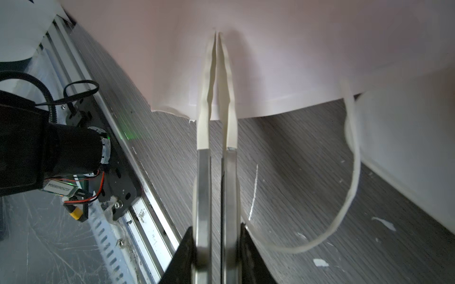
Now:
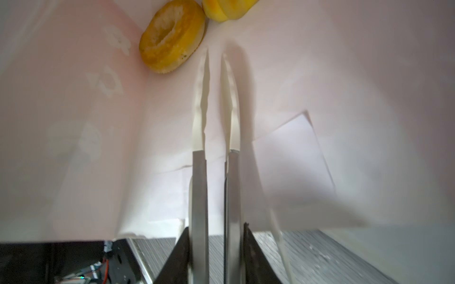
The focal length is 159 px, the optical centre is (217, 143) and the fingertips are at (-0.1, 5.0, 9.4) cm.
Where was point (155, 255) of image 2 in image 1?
[158, 168]
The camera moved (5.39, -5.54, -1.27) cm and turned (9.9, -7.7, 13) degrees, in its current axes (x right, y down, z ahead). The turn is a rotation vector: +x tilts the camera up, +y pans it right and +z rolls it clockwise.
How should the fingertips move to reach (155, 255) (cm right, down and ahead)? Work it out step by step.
In image 1: (158, 168)
Lens distortion: small, but non-square pixels can throw off triangulation
Estimated depth ≈ 22.0 cm
Right of the camera ≈ -8.5 cm
Down from the camera ≈ 14.6 cm
Offset = (right, down, depth) − fingertips = (-8.5, 14.6, 22.0) − (-0.1, 5.0, 9.4) = (-8.4, 9.6, 12.6) cm
Between the fingers? no
